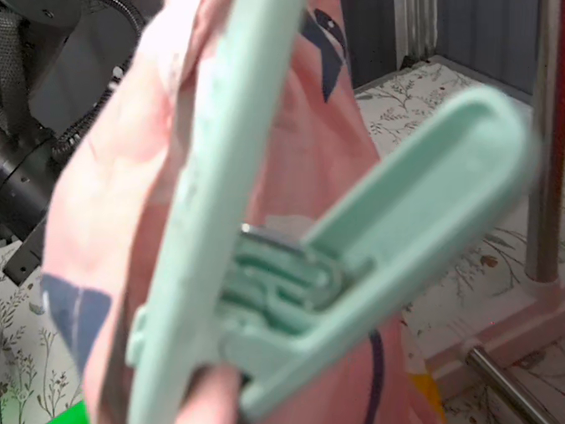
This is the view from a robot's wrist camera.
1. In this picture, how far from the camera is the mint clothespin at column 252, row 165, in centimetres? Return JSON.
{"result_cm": 6.2}
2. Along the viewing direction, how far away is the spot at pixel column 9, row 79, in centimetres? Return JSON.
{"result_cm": 27.2}
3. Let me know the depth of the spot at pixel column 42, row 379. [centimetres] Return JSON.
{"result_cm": 54.1}
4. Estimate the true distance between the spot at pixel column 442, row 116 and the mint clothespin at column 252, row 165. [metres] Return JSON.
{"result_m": 0.023}
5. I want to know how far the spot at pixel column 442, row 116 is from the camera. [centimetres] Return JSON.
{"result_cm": 6.8}
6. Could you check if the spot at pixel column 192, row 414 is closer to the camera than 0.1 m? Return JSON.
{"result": true}
